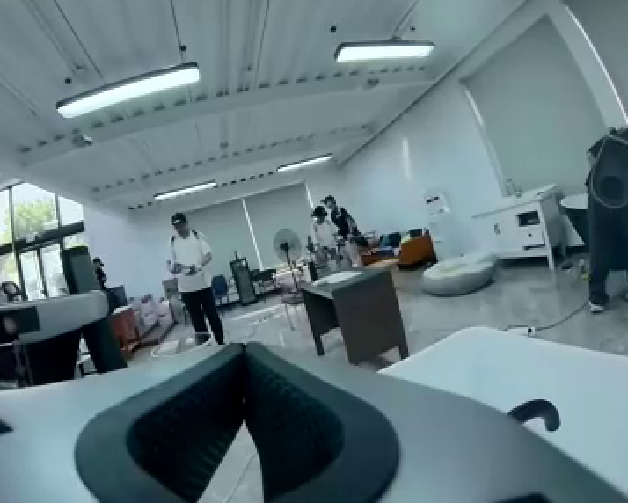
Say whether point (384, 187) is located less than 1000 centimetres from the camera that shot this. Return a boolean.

True

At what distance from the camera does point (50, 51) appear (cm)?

96.0 centimetres

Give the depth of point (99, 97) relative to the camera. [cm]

132.9 centimetres

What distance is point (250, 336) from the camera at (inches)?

136.0 inches

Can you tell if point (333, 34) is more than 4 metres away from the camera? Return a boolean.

False

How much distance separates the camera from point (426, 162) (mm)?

4274 millimetres

